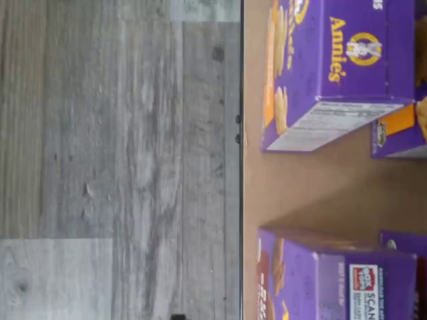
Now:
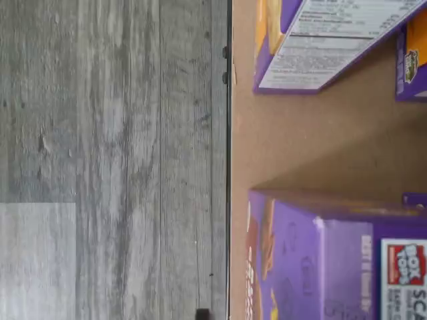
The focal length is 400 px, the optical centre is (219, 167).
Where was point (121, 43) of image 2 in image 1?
[152, 108]
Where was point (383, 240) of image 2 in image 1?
[350, 265]
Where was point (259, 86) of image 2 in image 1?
[267, 148]
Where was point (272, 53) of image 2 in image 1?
[279, 134]
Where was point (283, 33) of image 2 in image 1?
[288, 127]
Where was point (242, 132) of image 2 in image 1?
[252, 182]
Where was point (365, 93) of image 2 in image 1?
[347, 152]
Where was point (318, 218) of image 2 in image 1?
[314, 252]
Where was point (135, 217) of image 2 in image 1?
[161, 250]
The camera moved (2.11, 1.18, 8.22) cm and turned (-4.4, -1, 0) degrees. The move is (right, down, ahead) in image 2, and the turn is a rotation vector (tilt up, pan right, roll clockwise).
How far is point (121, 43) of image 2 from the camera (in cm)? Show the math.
In image 1: (152, 108)
Lens distortion: small
Corrected for the turn = (152, 108) rotated by (4.4, 1, 0) degrees = (158, 76)
Parallax in x = 158 - 121 = 37 px
Pixels from centre = 158 - 219 = -61 px
Depth = (focal length * move right - pixels from centre * move ahead) / parallax = (400 * 2.11 - (-61) * 8.22) / 37 = (844 - (-501.42)) / 37 = 1345.42 / 37 = 36.4 cm
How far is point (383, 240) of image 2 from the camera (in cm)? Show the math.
In image 1: (350, 265)
Lens distortion: small
Corrected for the turn = (350, 265) rotated by (4.4, 1, 0) degrees = (356, 233)
Parallax in x = 356 - 383 = -27 px
Pixels from centre = 356 - 219 = 137 px
Depth = (focal length * move right - pixels from centre * move ahead) / parallax = (400 * 2.11 - 137 * 8.22) / (-27) = (844 - 1126.14) / (-27) = -282.14 / (-27) = 10.4 cm
